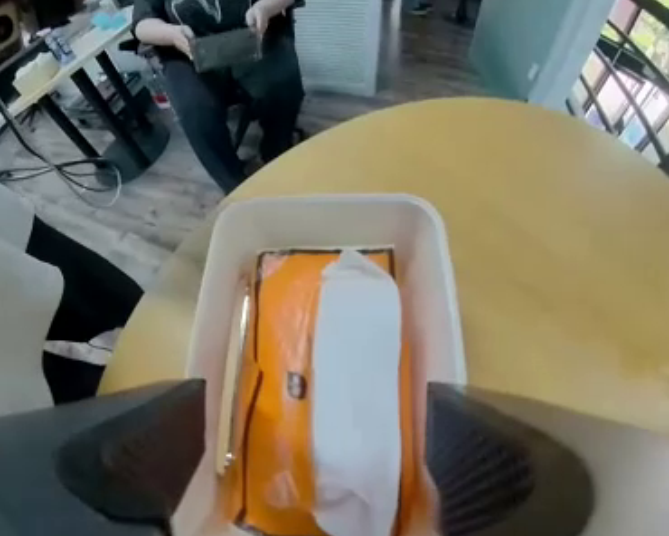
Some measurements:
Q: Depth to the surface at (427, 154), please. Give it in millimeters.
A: about 268 millimeters
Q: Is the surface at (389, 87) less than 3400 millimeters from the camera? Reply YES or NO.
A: YES
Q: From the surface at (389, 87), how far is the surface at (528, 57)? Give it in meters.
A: about 0.85 meters
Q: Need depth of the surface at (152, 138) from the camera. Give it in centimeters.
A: about 145 centimeters
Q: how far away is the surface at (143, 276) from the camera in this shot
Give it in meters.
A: about 1.14 meters
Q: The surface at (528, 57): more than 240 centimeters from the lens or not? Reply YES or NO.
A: NO
